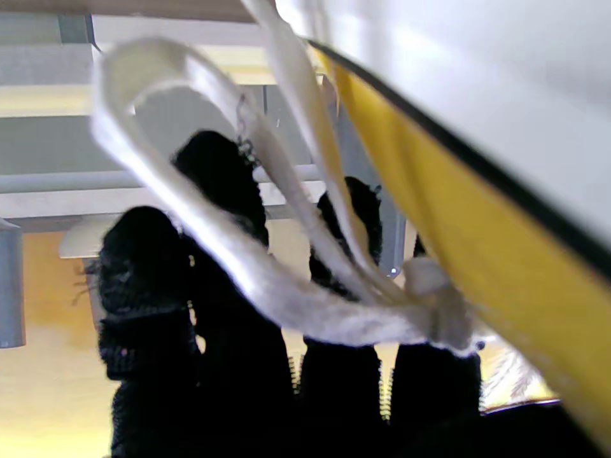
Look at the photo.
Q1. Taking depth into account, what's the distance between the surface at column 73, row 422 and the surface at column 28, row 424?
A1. Around 4.9 cm

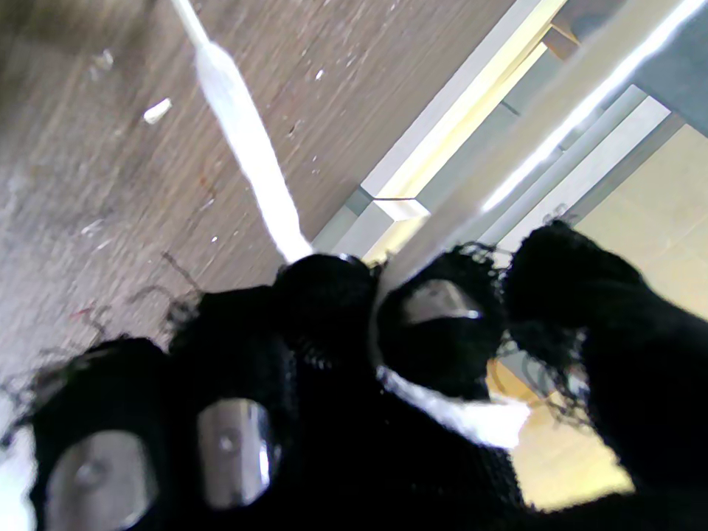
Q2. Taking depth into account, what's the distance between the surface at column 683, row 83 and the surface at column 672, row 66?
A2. Around 1.9 cm

